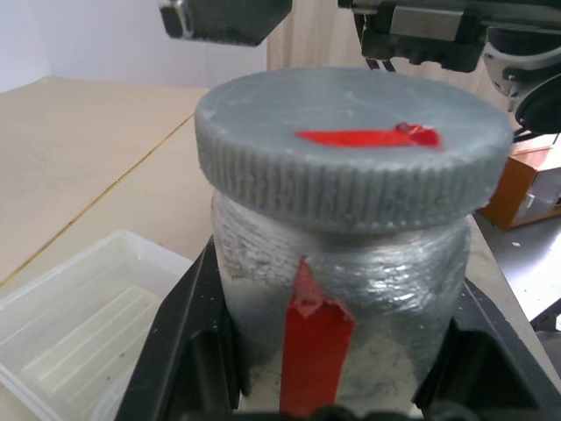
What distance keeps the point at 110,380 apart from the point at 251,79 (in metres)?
0.186

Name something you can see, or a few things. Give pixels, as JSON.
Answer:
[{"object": "jar", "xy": [337, 288]}]

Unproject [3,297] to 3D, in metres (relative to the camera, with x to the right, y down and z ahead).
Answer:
(-0.178, 0.055, 0.219)

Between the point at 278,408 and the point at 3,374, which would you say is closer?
the point at 278,408

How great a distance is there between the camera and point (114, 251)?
253 mm

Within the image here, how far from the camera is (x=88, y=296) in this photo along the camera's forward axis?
9.00 inches

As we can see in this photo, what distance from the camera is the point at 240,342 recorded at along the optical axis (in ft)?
0.208

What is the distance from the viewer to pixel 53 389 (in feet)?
0.585

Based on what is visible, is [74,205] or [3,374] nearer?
[3,374]

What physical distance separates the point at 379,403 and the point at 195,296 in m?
0.040

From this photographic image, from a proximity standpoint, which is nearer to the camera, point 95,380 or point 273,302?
point 273,302

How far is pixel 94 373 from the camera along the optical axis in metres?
0.187

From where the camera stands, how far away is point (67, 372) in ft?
0.613

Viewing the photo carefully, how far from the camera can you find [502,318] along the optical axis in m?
0.065

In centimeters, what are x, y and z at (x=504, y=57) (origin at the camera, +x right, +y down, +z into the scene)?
(15.0, -10.4, 22.7)

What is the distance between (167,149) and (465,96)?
0.409 m

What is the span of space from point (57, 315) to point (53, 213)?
5.20 inches

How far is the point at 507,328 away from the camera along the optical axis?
6.3cm
